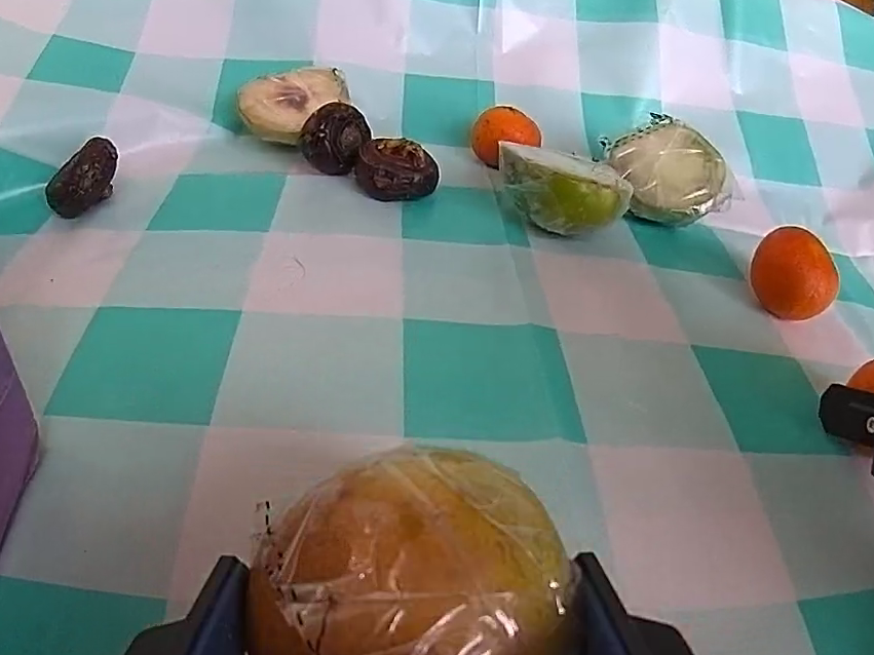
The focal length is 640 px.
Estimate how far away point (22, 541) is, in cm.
14.6
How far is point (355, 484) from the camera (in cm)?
11.2
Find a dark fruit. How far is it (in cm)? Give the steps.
Location: (392, 169)
Edges: (354, 169), (438, 169)
Apparent size = 438 - 354 = 84 px
Physical size ≈ 3.9 cm
Distance = focal length * physical size / apparent size = 640 * 3.9 / 84 = 29.7 cm
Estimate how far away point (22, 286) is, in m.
0.223
